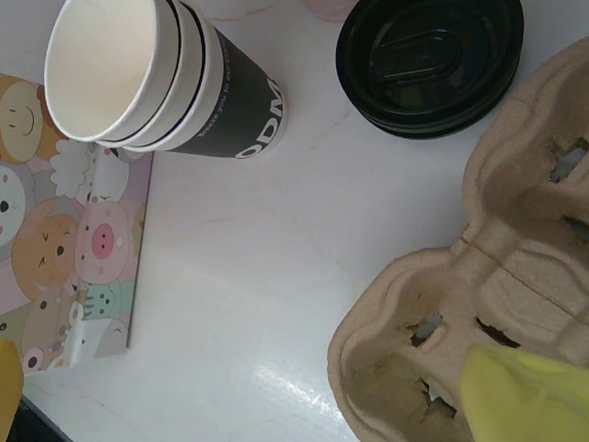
Q: The black lid — how far ahead of the fingertips along the approach axis?
1. 0.355 m
2. 0.185 m
A: 2
Q: The brown pulp cup carrier — how far ahead of the fingertips along the approach axis?
1. 0.080 m
2. 0.045 m
3. 0.025 m
A: 1
Q: Is the brown pulp cup carrier left or right of the robot hand?
1. left
2. right
A: 2
Q: side-to-side offset of the black lid from fingertips
1. left 0.102 m
2. right 0.102 m
A: 2
